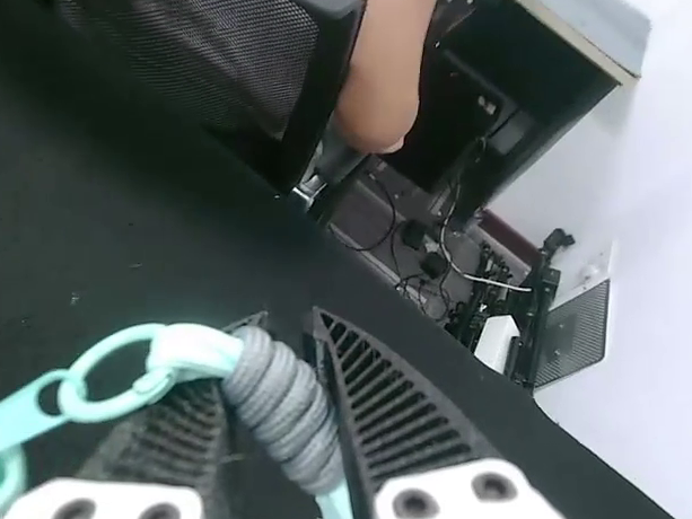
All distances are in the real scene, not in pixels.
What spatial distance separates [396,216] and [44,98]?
1.222 meters

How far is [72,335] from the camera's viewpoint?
1.060 feet

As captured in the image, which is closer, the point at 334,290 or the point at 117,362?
the point at 117,362

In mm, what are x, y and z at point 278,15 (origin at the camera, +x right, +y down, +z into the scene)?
(-60, -218, 456)

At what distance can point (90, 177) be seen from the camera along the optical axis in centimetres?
39.7

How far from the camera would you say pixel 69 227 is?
366 mm

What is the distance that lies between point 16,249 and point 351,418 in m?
0.333

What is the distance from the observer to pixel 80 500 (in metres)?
0.071

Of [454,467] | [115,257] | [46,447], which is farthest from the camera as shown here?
[115,257]

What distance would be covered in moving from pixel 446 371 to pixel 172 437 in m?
0.374

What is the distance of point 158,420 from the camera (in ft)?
0.294

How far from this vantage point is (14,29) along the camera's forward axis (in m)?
0.455

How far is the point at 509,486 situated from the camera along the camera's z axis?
7.7 cm

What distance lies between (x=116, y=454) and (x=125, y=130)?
0.414 m

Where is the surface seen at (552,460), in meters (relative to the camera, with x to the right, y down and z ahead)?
(0.172, 0.168, 0.431)

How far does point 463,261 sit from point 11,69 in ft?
4.435

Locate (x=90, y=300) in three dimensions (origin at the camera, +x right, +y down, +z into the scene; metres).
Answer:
(-0.170, 0.027, 0.341)

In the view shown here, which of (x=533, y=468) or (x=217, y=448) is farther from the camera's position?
(x=533, y=468)

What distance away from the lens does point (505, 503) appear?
0.074 metres

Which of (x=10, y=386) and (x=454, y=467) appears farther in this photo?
(x=10, y=386)

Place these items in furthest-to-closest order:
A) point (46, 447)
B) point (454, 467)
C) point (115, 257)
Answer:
point (115, 257) → point (46, 447) → point (454, 467)

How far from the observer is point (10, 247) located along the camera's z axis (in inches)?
13.34

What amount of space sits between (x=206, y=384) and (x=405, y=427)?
4.0 cm
